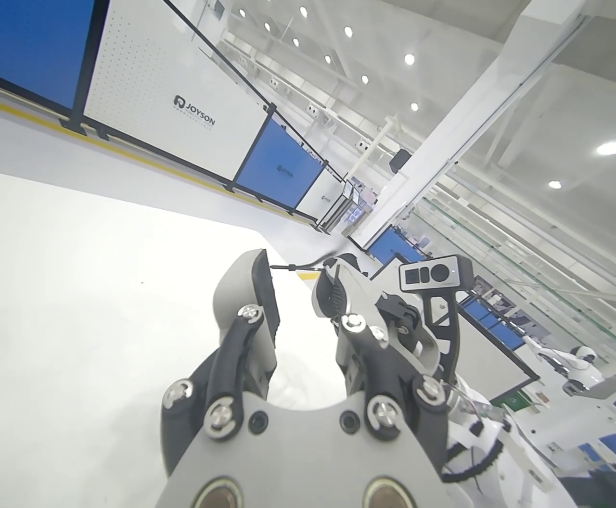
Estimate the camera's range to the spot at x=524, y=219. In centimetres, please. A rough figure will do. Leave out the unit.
378

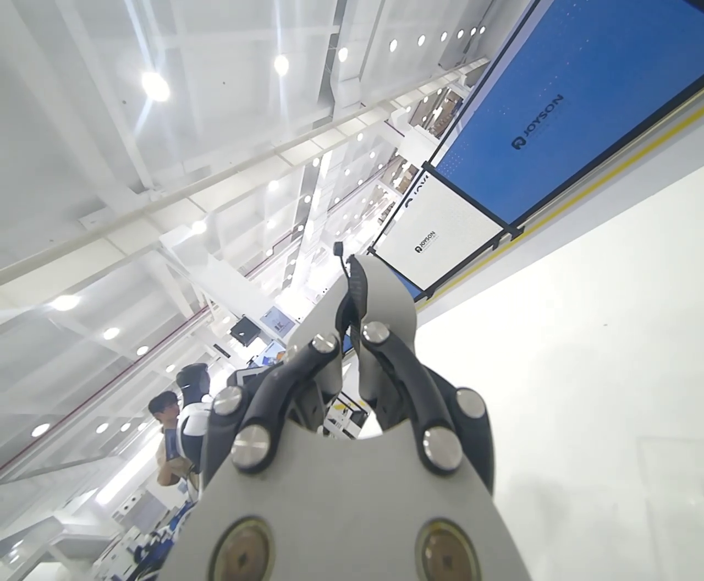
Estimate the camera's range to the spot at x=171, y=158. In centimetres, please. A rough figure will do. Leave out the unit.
410

